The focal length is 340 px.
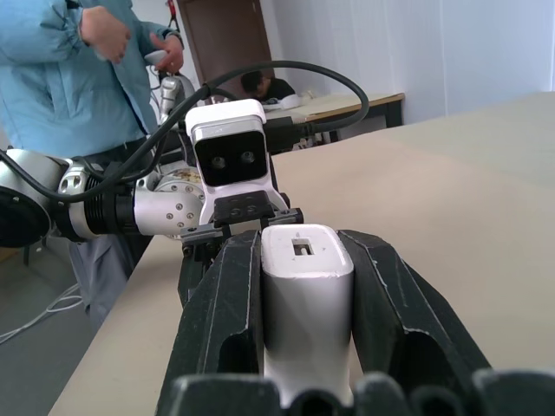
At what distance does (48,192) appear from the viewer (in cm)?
24.5

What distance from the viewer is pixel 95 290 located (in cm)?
96.4

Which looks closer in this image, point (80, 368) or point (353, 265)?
point (353, 265)

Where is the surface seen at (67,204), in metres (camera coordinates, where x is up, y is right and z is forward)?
(0.002, -0.169, 0.281)

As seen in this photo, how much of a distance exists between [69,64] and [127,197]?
0.743 m

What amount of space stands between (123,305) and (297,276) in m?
0.249

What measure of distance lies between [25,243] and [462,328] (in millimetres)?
328

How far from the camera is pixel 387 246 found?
7.9 cm

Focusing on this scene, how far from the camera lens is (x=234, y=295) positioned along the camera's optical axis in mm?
64

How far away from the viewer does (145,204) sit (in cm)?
29.4

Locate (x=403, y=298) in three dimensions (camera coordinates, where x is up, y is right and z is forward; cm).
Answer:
(-1.7, 2.4, 6.4)

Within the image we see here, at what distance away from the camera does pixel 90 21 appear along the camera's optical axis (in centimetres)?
73.8

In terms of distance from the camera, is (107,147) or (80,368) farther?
(107,147)

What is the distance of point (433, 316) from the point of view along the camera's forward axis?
0.061 metres

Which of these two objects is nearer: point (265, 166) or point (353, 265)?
point (353, 265)

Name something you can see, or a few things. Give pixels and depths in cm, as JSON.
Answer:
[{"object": "blue jacket", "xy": [77, 77], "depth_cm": 85.3}]

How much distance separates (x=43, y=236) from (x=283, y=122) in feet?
0.737

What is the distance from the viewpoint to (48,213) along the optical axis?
27.6 cm
